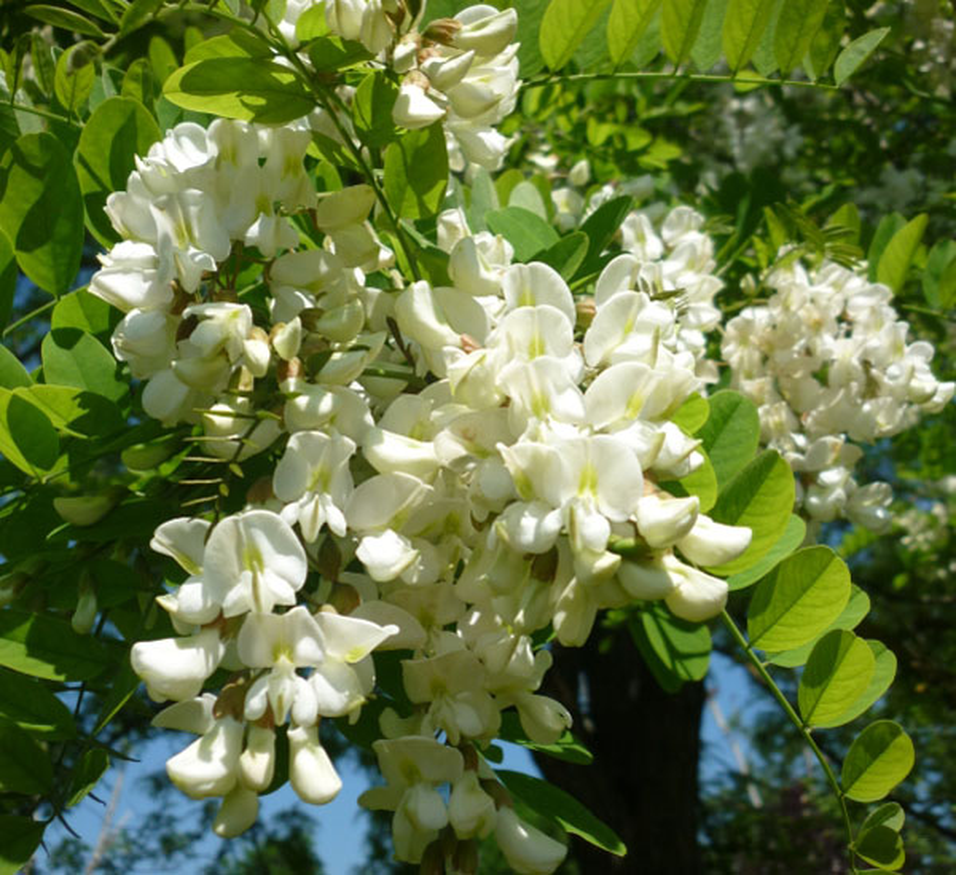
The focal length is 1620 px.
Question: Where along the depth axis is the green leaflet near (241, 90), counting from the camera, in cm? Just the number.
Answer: 37

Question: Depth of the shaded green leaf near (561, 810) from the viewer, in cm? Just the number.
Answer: 40

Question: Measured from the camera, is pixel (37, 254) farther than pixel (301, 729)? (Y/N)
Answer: Y

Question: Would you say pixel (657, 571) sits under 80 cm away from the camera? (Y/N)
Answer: Y

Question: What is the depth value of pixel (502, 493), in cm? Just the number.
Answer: 34

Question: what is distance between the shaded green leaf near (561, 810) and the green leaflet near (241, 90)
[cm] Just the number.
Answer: 19

